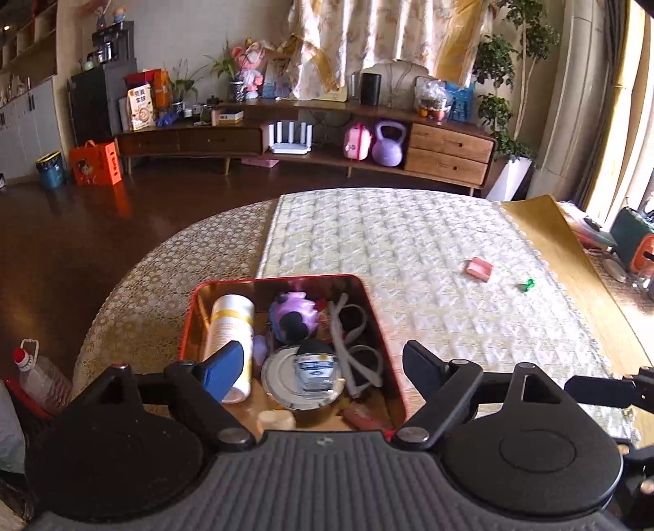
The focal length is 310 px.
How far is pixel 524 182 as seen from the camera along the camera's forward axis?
5.460 feet

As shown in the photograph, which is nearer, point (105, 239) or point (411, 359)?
point (411, 359)

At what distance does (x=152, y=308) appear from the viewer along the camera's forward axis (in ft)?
1.184

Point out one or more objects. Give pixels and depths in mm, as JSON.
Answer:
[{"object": "tiny green pushpin", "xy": [526, 285], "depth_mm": 436}, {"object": "red tin box", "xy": [374, 328], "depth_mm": 296}, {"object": "blue-and-white label", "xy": [305, 380], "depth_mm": 250}, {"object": "small pink block", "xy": [479, 268], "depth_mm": 456}, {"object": "purple spiky toy", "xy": [294, 317], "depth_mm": 294}, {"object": "round desk", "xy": [429, 245], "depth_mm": 503}]

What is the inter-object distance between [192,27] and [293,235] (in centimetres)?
206.6

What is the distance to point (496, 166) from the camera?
1541 millimetres

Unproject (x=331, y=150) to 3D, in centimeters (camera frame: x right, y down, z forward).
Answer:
(4.8, -75.5, 180.3)

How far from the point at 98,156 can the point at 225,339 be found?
7.234 feet

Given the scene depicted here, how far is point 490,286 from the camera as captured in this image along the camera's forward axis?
16.90 inches

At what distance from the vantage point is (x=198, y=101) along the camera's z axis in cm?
181.1

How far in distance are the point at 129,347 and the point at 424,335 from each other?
36.0 cm

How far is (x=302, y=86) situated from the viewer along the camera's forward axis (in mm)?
1612

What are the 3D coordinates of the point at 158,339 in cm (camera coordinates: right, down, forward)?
(-19.8, 8.0, 32.3)

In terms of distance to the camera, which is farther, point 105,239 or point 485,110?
point 485,110

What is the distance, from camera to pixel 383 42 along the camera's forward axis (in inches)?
54.39

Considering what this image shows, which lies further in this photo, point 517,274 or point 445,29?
point 445,29

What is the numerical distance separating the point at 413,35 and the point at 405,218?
1.500 metres

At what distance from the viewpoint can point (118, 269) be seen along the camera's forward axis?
1.140 metres
